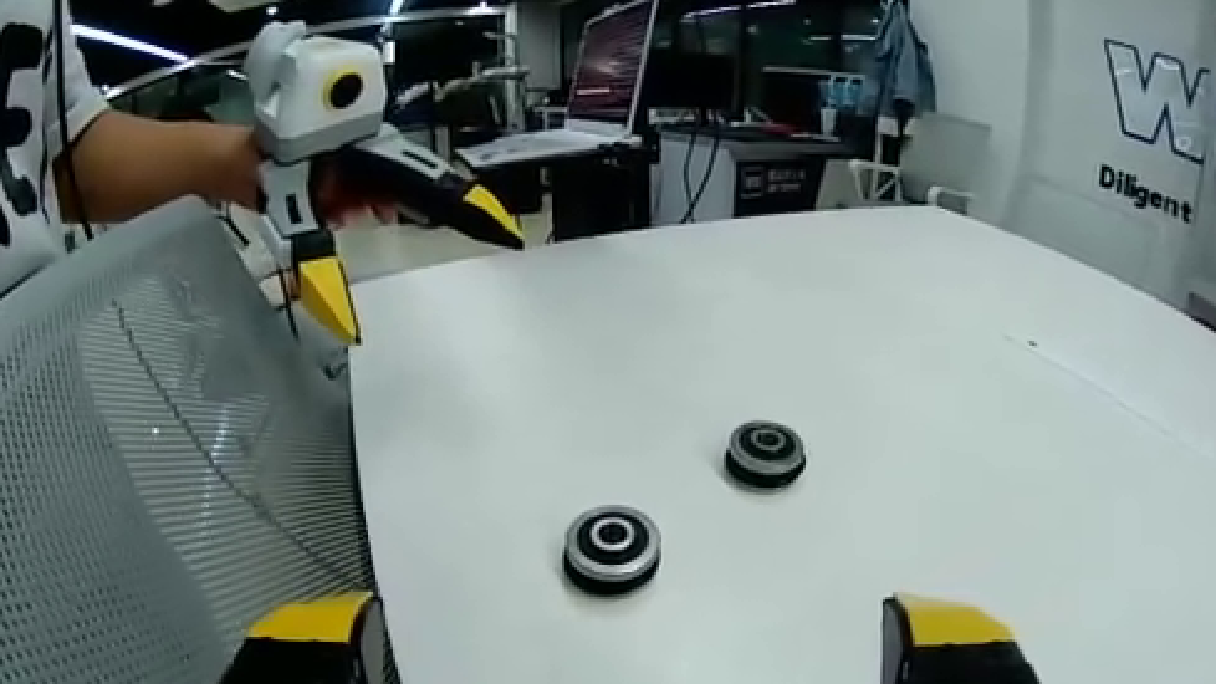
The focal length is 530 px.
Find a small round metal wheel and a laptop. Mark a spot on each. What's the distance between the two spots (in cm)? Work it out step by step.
Small round metal wheel: at (610, 543), depth ≈ 21.9 cm
Laptop: at (617, 43), depth ≈ 79.1 cm
Offset in the image plane ≈ 62.0 cm
Depth offset = 79.1 − 21.9 = 57.2 cm
Distance = √(offset in the image plane² + depth offset²) = √(62.0² + 57.2²) = 84.4 cm
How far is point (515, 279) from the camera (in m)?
0.555
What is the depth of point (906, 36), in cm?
181.3
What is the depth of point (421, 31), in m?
4.170
